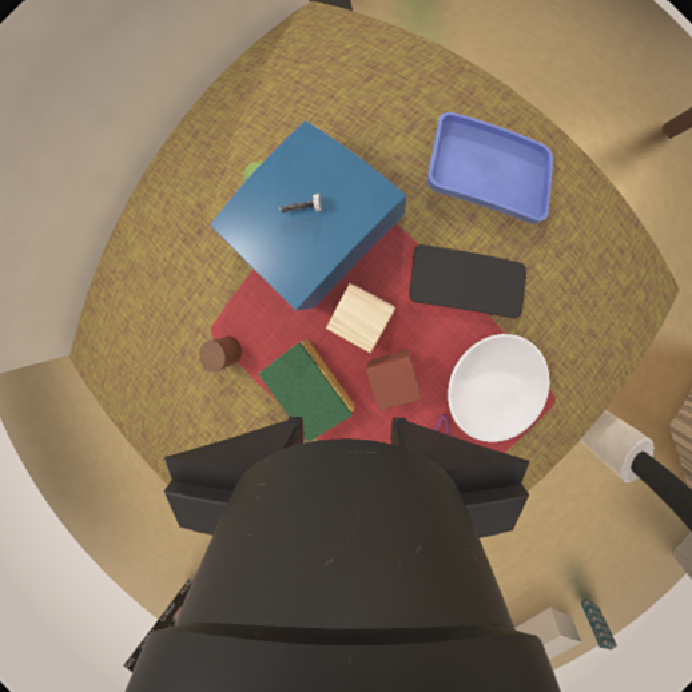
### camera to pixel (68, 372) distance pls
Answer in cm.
145.0

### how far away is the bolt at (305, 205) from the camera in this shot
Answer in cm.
28.0

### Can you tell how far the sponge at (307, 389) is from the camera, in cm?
36.7

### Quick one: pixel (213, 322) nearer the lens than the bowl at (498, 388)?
nope

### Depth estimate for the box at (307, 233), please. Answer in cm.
29.7

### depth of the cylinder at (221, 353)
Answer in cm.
36.5

